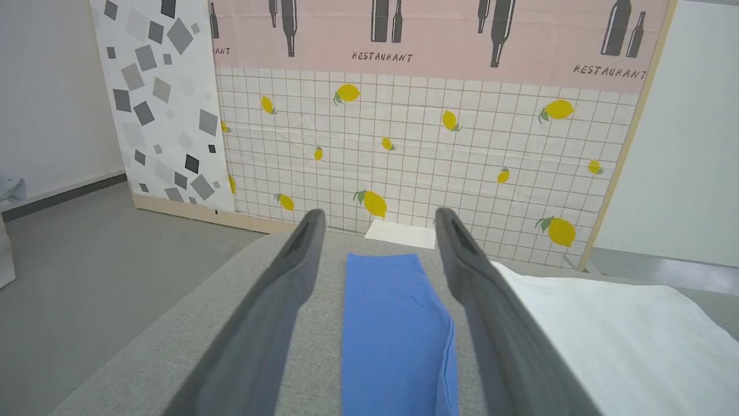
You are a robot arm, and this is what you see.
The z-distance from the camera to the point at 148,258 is 1037 millimetres.
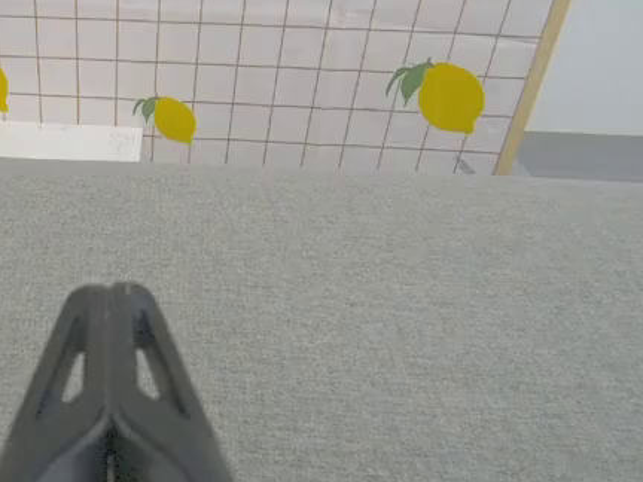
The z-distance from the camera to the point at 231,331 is 314 millimetres.
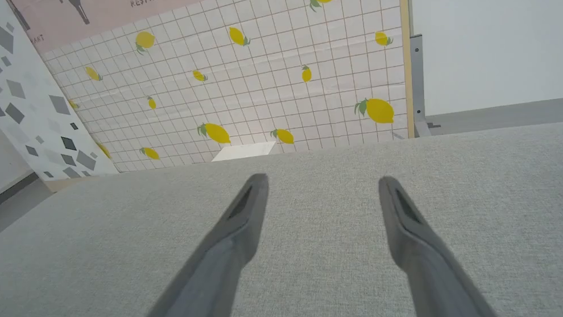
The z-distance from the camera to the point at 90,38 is 1008 millimetres.
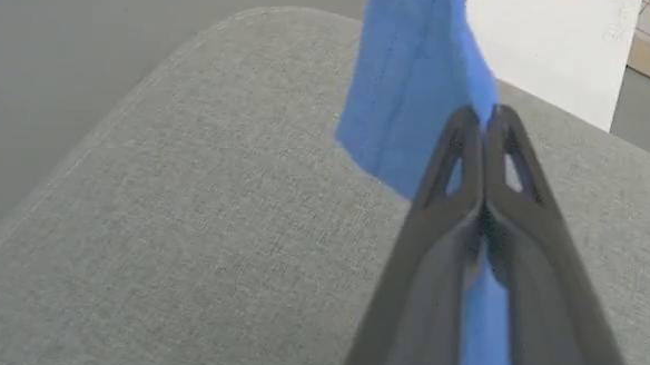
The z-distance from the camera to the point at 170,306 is 269 millimetres.
